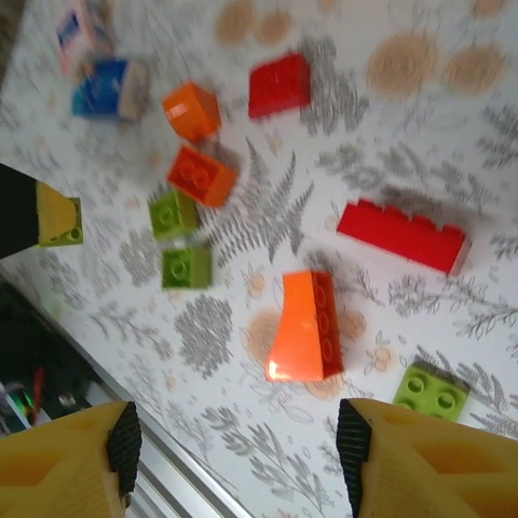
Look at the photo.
To bring the orange sloped brick at (301, 340) to the long red brick at (401, 235), should the robot move it toward the left or the right side of the image?
Answer:
right
can you tell me if the orange sloped brick at (301, 340) is down or up from the long red brick at (401, 235) in the picture?
Answer:
down
